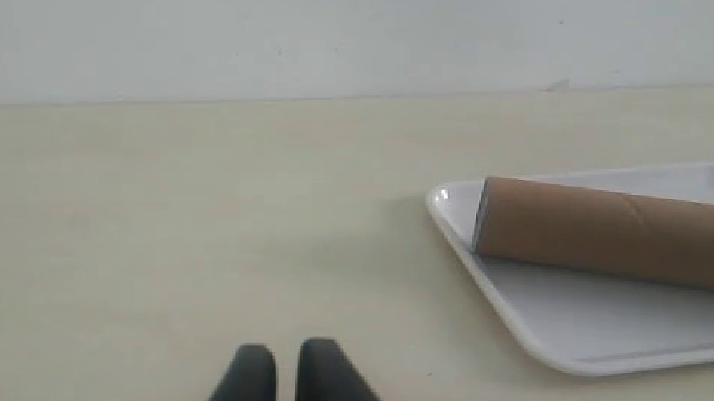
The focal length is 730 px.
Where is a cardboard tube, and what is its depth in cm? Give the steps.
Position in the image: (676, 242)
Endpoints: (616, 276), (627, 195)
Apparent span = sqrt((627 - 616)^2 + (276 - 195)^2) = 82 px
True span: about 4.8 cm
Depth = focal length * true span / apparent span = 730 * 4.8 / 82 = 42.7 cm
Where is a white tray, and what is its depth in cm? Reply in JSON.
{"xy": [587, 324], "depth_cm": 40.7}
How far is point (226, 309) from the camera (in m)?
0.416
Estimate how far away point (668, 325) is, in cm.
40.7
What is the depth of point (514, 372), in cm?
37.6
